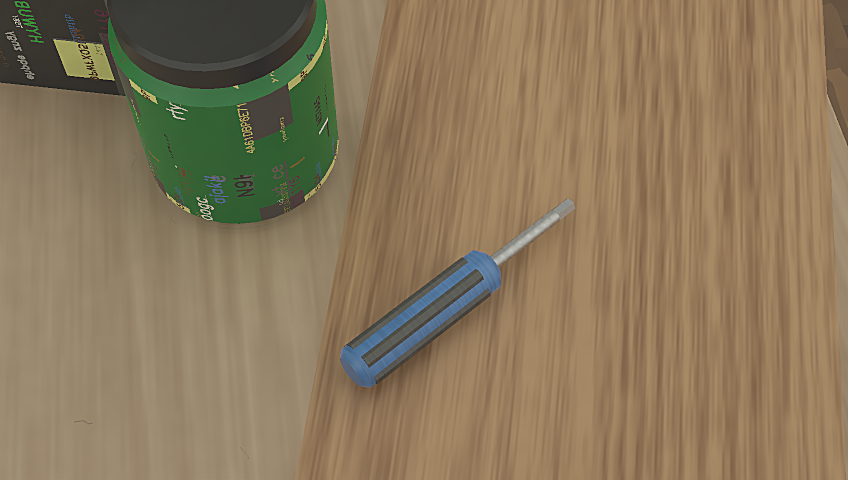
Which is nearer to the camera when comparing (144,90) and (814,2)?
(144,90)

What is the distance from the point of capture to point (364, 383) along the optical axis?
50.3 cm

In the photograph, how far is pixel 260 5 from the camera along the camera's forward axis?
47.7cm

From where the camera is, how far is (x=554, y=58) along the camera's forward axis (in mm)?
607

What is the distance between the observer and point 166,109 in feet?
1.59

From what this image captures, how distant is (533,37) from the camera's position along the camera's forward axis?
0.61 meters

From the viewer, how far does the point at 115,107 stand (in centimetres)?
59.2

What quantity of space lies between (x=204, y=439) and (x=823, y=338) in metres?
0.27

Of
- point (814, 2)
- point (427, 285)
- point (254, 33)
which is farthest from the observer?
point (814, 2)

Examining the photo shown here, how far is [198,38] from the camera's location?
46.8 centimetres

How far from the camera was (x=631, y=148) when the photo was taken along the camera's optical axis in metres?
0.58

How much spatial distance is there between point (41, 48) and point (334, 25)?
5.67 inches

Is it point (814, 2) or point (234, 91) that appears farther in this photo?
point (814, 2)

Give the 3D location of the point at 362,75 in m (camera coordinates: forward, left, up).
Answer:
(0.603, 0.031, 0.082)

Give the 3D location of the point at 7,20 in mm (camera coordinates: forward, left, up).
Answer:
(555, 191, 100)

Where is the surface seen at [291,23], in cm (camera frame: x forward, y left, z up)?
(47.2, 5.2, 8.4)

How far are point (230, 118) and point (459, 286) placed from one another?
0.391 ft

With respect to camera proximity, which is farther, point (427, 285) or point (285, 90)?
point (427, 285)

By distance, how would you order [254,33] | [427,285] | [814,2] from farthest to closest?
[814,2]
[427,285]
[254,33]

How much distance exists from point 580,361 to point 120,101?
257 mm

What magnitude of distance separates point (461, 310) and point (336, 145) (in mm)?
105

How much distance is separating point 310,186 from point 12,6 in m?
0.16

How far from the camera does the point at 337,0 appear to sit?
2.059 ft
